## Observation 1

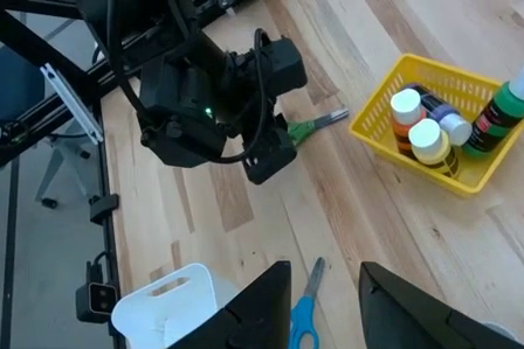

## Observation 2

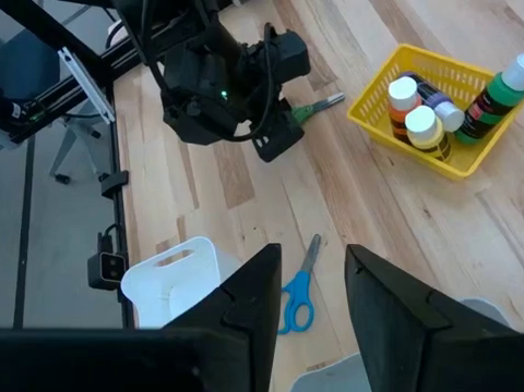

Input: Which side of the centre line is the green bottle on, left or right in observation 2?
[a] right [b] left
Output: a
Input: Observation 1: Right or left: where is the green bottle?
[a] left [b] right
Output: b
